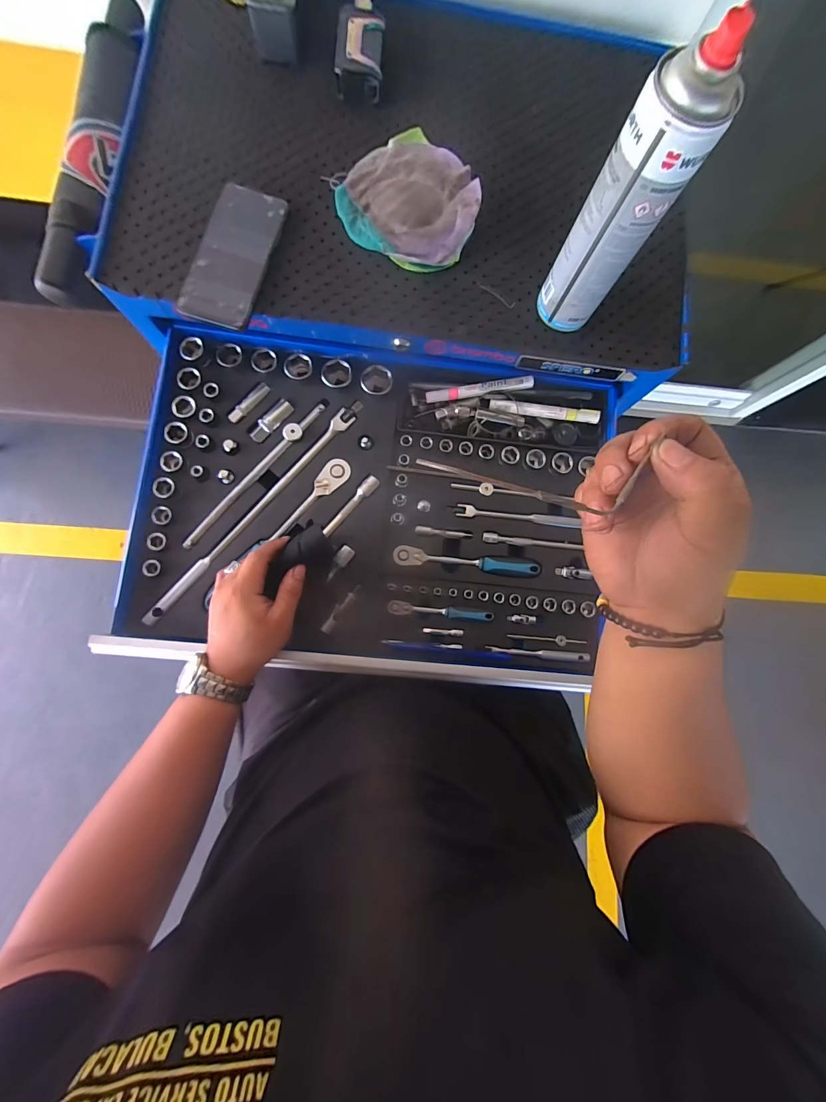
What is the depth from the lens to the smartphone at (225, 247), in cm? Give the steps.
Opposite edges: (257, 191), (208, 323)
Physical size across the line of sight ≈ 15.2 cm
Size in pixels = √((257 − 208)² + (323 − 191)²) = 141 px
Focal length ≈ 370 px
Depth = focal length × physical size / size in pixels = 370 × 15.2 / 141 = 39.9 cm
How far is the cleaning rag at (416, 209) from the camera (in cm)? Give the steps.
Opposite edges: (336, 181), (454, 264)
Physical size across the line of sight ≈ 16.5 cm
Size in pixels = √((454 − 336)² + (264 − 181)²) = 144 px
Depth = focal length × physical size / size in pixels = 370 × 16.5 / 144 = 42.4 cm
